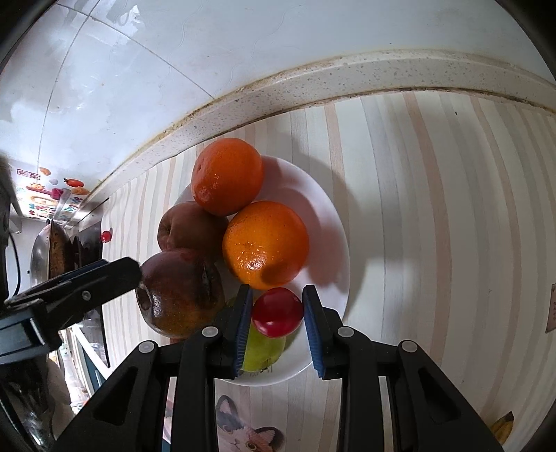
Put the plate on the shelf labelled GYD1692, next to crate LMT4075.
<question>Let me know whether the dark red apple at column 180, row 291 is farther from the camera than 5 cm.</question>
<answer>yes</answer>
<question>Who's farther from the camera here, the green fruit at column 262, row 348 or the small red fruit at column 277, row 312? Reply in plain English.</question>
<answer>As for the green fruit at column 262, row 348 and the small red fruit at column 277, row 312, the farther away is the green fruit.</answer>
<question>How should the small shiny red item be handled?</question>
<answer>Hold it with a light, steady grip so that it doesn't slip or get squashed.</answer>
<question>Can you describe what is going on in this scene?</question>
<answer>A black gripper is reaching over a white plate of round, fruit-like items in orange, dark red and yellow-green. The plate sits on a pale striped surface with a light wall behind it. Some clutter is visible off to the left.</answer>
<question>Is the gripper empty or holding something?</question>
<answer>Holding</answer>
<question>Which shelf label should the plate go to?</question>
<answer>The plate should go to the shelf labelled GYD1692.</answer>
